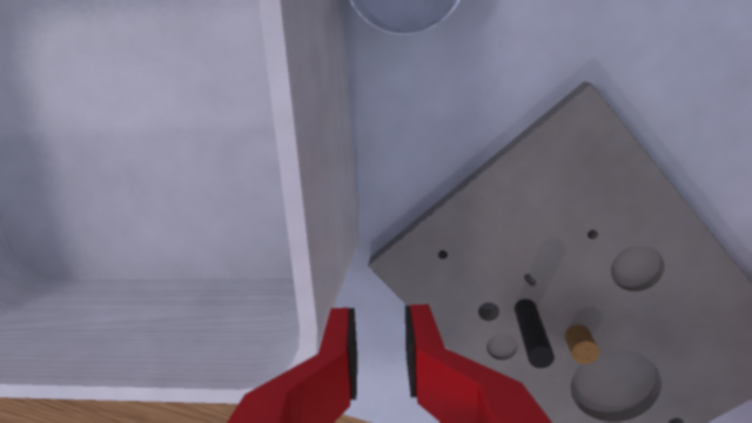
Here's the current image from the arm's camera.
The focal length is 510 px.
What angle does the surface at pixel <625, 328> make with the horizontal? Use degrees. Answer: 0 degrees
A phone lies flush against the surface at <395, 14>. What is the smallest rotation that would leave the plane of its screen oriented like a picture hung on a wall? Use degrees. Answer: 90 degrees
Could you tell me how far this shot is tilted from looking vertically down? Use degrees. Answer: 20 degrees
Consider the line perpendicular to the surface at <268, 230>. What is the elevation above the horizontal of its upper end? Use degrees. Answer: 90 degrees
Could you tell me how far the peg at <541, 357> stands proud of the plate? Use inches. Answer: 2 inches
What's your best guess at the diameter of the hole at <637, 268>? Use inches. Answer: 1 inch
